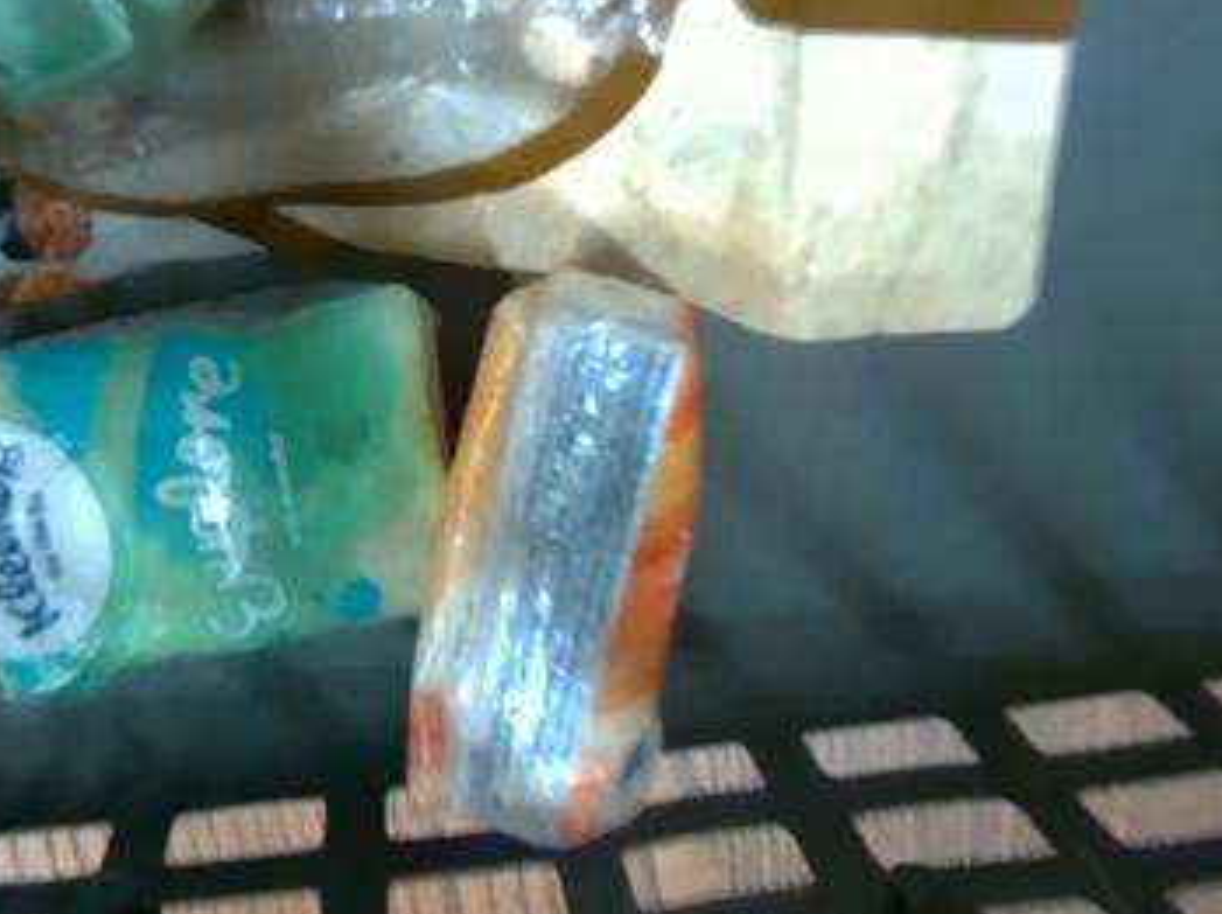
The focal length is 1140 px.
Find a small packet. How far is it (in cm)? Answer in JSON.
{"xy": [565, 534], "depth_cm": 15.4}
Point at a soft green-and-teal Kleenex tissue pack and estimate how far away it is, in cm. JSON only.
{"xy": [194, 449], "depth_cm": 16.3}
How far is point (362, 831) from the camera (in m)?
0.187
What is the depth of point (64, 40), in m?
0.129
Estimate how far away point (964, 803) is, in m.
0.178
